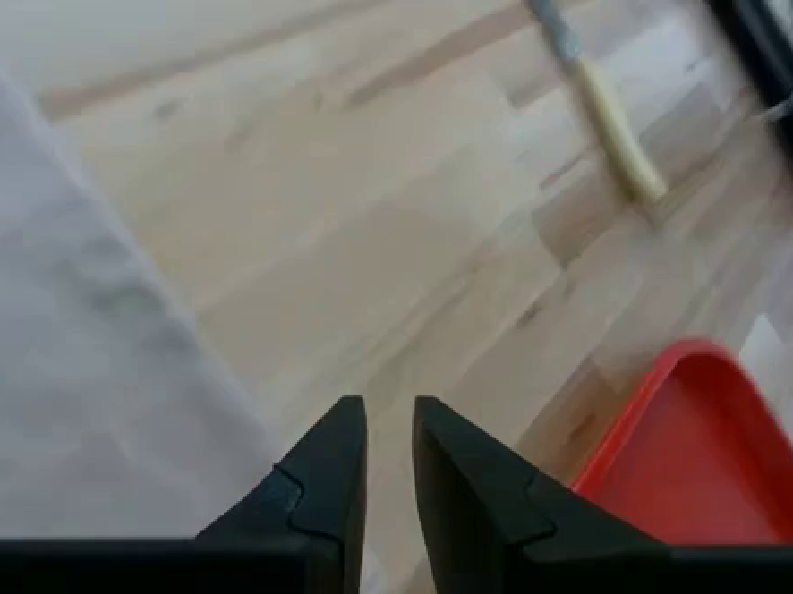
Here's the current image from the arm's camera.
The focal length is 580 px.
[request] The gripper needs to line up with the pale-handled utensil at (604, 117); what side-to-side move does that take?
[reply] Right by 16.3 cm
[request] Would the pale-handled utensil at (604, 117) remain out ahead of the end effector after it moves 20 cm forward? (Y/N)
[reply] Y
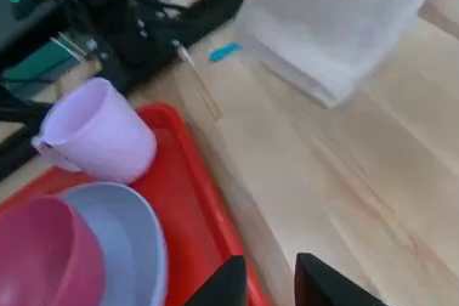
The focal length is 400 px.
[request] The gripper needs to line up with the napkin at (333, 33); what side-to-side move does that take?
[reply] Right by 5.4 cm
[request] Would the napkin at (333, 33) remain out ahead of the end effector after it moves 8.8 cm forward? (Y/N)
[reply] Y
